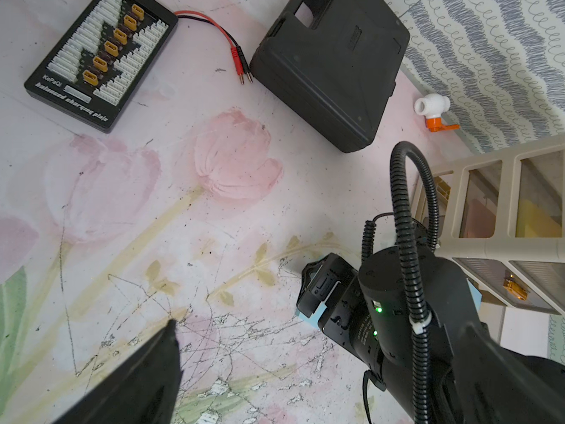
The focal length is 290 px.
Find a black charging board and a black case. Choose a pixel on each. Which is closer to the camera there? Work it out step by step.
Black charging board: pixel (87, 78), depth ~ 26.5 cm
Black case: pixel (328, 67), depth ~ 36.8 cm
Comparison: 26.5 < 36.8
Answer: black charging board
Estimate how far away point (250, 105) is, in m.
0.37
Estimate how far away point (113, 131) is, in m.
0.29
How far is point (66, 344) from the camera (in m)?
0.24
